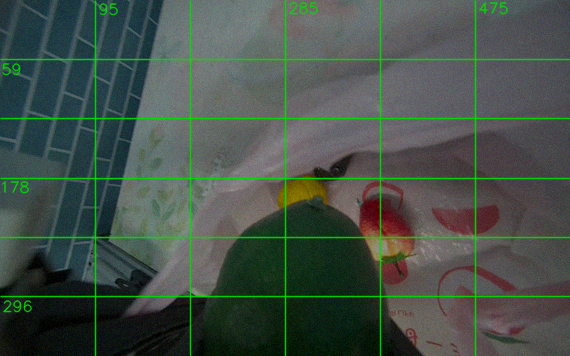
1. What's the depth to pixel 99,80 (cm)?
52.0 cm.
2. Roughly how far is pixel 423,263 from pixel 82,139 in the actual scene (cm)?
75.4 cm.
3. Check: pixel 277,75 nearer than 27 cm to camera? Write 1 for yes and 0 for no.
0
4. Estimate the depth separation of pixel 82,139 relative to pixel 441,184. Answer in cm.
26.4 cm.
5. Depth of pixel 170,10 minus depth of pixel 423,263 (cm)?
32.0 cm.
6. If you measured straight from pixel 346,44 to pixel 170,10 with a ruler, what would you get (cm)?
52.7 cm.
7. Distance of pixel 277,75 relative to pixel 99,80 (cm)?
48.3 cm.
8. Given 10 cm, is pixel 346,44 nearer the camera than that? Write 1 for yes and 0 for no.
0
